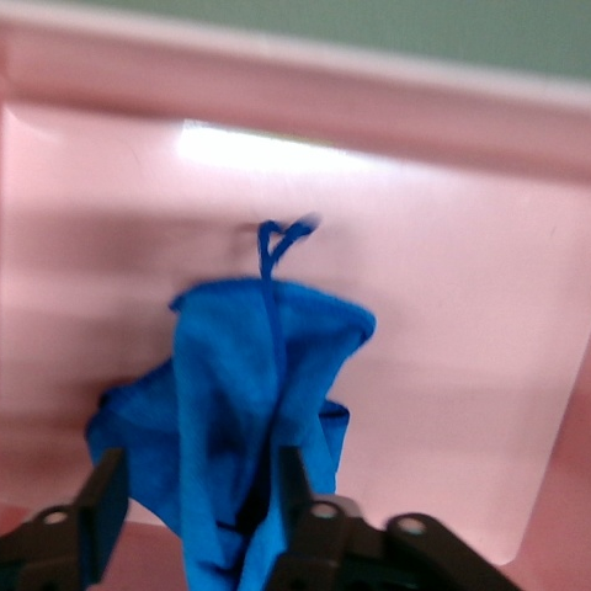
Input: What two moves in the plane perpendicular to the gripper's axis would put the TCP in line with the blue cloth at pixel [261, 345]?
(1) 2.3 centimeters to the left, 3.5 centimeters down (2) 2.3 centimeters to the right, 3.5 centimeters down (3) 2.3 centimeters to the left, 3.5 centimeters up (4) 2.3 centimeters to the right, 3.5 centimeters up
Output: 4
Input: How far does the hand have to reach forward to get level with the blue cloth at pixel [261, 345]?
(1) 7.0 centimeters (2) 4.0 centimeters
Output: 2
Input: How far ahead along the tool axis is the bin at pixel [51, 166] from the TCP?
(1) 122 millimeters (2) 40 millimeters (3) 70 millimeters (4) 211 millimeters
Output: 3
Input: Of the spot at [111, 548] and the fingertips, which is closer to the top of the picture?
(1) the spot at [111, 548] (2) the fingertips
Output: 2
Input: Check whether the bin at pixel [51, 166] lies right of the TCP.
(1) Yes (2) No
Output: 2
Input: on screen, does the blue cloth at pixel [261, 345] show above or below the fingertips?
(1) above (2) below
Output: 1
